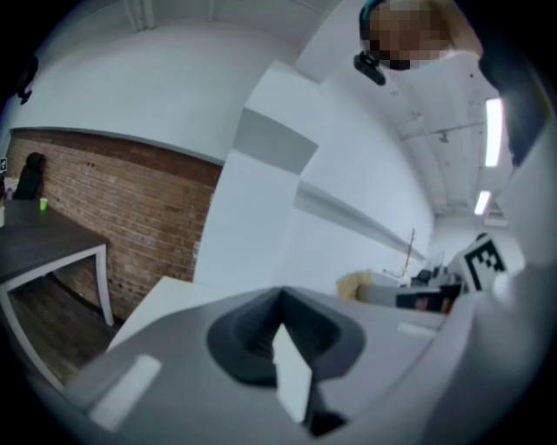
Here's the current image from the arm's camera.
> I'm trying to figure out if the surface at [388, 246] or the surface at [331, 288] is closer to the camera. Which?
surface at [331, 288]
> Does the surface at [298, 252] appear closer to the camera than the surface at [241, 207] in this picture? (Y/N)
N.
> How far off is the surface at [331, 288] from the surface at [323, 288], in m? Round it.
0.10
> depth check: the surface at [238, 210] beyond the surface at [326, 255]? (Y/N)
N.
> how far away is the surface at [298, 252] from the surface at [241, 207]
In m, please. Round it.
0.57
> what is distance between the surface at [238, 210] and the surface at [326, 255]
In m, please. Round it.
0.85
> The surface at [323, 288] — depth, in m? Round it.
1.12
